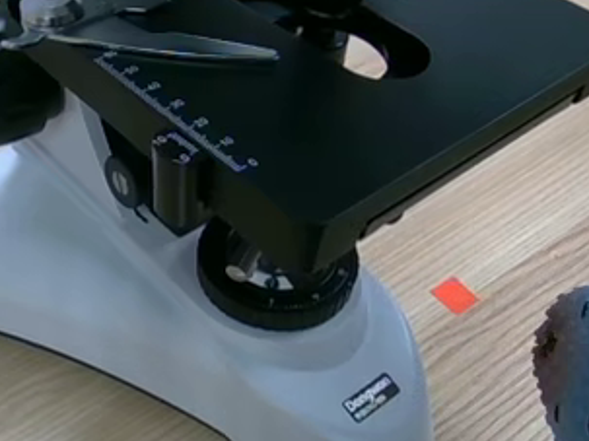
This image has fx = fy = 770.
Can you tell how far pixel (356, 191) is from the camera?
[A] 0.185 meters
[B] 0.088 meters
A
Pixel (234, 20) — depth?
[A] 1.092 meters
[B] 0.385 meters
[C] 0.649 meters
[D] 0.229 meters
D
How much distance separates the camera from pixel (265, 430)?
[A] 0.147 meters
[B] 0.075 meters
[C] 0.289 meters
C
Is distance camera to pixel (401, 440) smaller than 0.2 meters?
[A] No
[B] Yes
A
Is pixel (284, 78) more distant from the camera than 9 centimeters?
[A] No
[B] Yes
B
